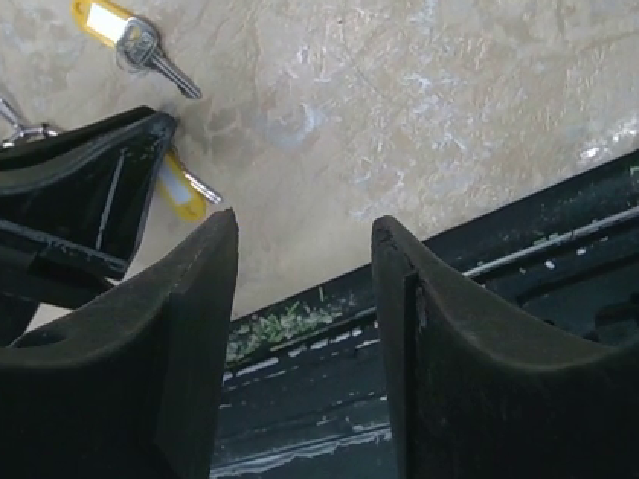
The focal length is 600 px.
Query: How far away along the pointing direction is the yellow tag at (95, 12) from the gripper fingertips? In cm, please.
Result: 18.4
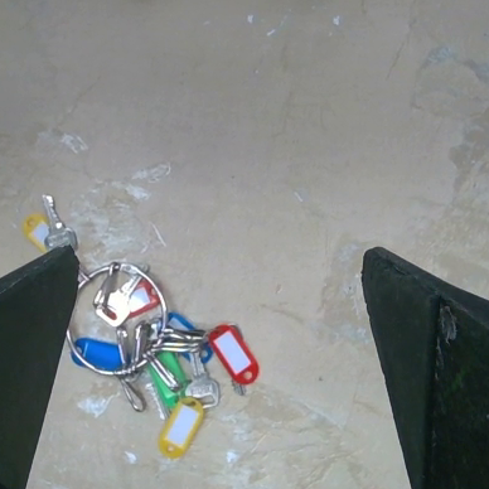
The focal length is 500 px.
Query: How far away along the pointing direction is the yellow tag at (35, 227) from the gripper fingertips? In cm, please.
Result: 16.2
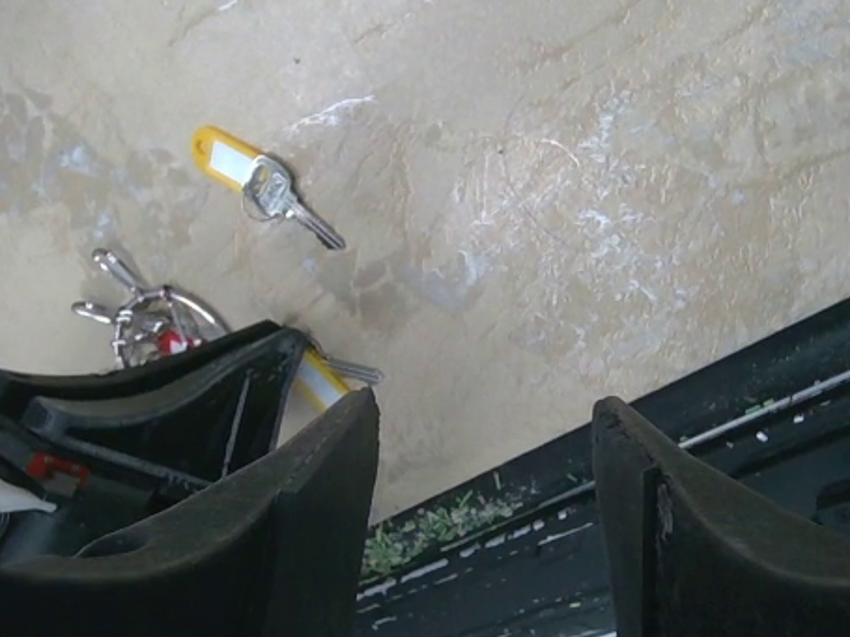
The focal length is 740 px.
Query: How far away along the pointing direction is the yellow tag at (225, 157) from the gripper fingertips? In cm, please.
Result: 19.0
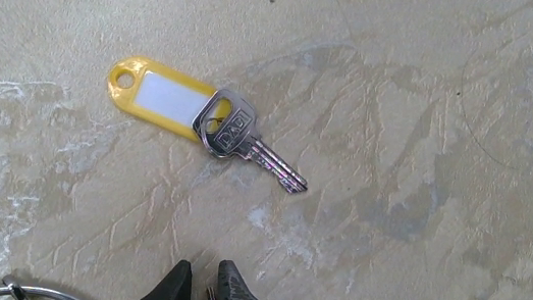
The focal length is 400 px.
Query: How far away along the pointing direction is the yellow-tagged key at (159, 95) from the gripper fingertips? In cm, please.
Result: 4.9
